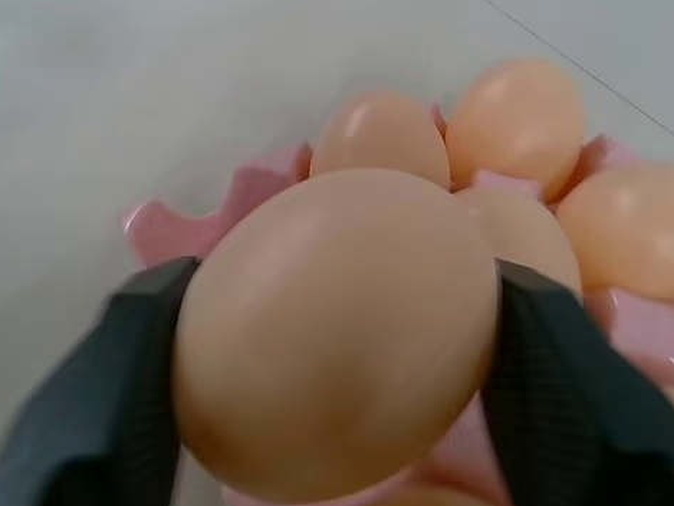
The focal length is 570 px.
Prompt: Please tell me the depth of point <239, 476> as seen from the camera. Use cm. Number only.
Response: 7

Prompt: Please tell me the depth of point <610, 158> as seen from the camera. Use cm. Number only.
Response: 16

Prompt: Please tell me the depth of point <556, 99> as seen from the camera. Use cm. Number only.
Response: 15

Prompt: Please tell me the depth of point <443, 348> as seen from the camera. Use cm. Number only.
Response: 7

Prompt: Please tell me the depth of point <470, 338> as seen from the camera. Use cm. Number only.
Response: 8

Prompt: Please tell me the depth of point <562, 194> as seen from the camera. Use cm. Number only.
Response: 16

